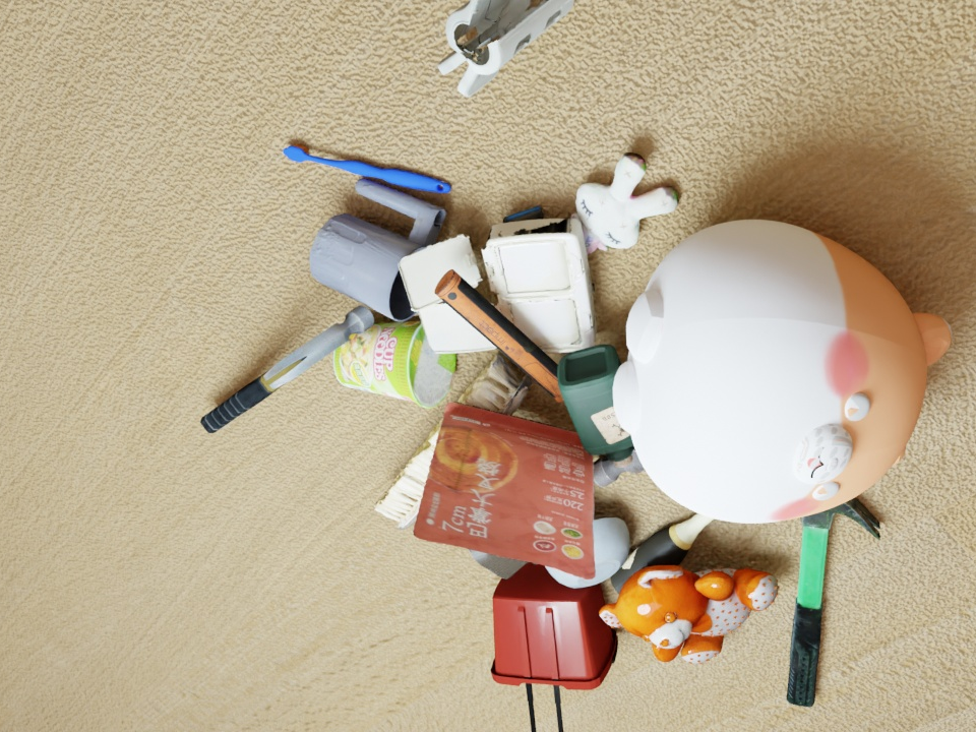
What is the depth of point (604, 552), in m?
1.049
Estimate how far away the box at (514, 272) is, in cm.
93.9
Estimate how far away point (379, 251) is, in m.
0.920
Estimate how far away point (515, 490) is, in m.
0.844
